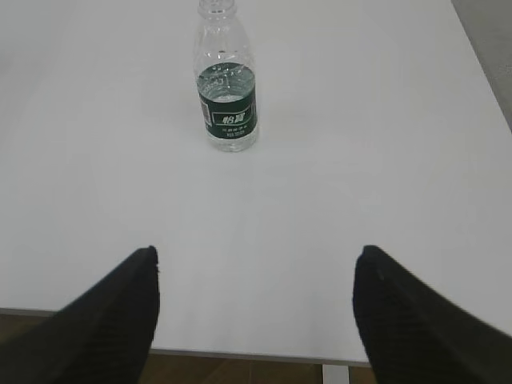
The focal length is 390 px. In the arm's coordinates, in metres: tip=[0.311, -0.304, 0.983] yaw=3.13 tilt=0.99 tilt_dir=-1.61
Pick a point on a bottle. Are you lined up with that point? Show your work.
Bottle: pixel (226, 80)
Spot straight below the gripper: (238, 364)
Offset right in the image: about -0.016 m
Offset up in the image: about 0.232 m
Image right, in the arm's axes = (cos(yaw), sin(yaw)) = (cos(3.13), sin(3.13)) = (-1.000, 0.012)
Image up, in the arm's axes = (-sin(yaw), cos(yaw)) = (-0.012, -1.000)
Move = offset right * image right + offset up * image up = -0.016 * (-1.000, 0.012) + 0.232 * (-0.012, -1.000) = (0.013, -0.232) m
Goal = tip + move = (0.311, -0.304) + (0.013, -0.232) = (0.324, -0.536) m
Distance to move = sqrt(0.013^2 + (-0.232)^2) = 0.232 m
Lined up (within 0.02 m)? 0.232 >= 0.02, so no
